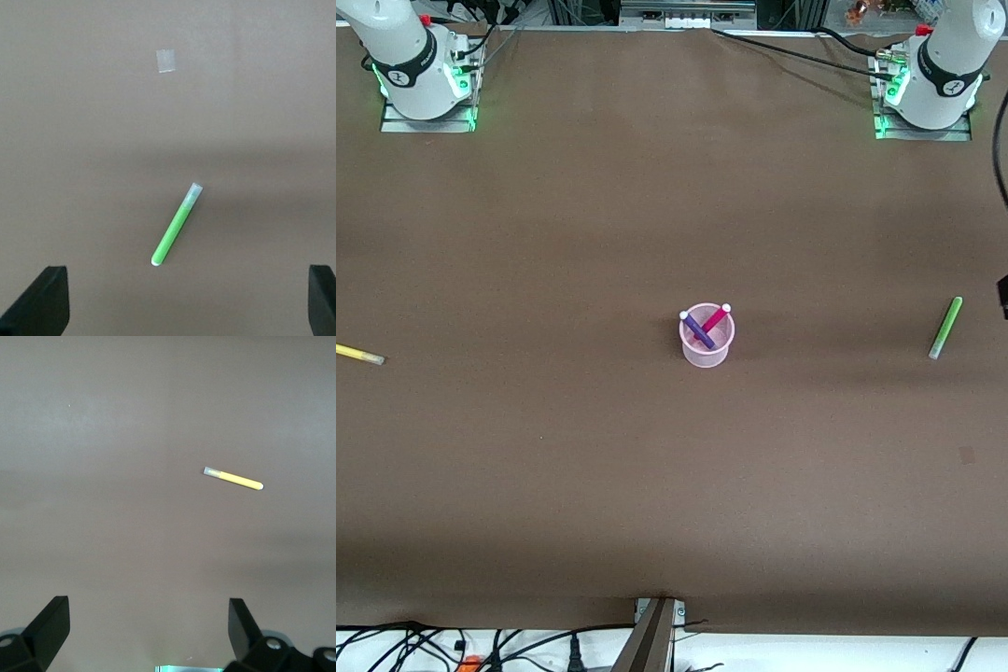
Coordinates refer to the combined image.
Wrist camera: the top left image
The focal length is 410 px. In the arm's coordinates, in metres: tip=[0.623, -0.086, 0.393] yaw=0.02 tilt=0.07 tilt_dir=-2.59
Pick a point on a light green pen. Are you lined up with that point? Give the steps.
Light green pen: at (176, 225)
Going straight down, the gripper lands at: (225, 128)
Offset right in the image ≈ -0.072 m
Offset up in the image ≈ -0.136 m
Image right, in the arm's axes = (cos(yaw), sin(yaw)) = (cos(0.02), sin(0.02)) = (1.000, 0.020)
Image up, in the arm's axes = (-sin(yaw), cos(yaw)) = (-0.020, 1.000)
Move = offset right × image right + offset up × image up = -0.072 × (1.000, 0.020) + (-0.136) × (-0.020, 1.000) = (-0.069, -0.137) m
Goal = tip + move = (0.623, -0.086) + (-0.069, -0.137) = (0.554, -0.223) m
Distance to move = √((-0.069)² + (-0.137)²) = 0.153 m
Lined up (within 0.02 m)? 0.153 ≥ 0.02, so no
